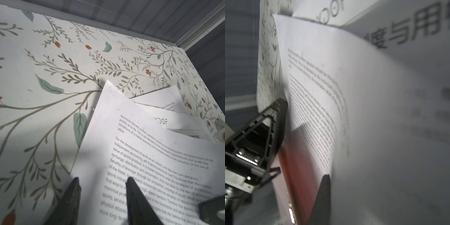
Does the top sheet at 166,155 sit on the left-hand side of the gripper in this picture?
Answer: no
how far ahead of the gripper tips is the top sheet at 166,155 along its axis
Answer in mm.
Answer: approximately 63 mm
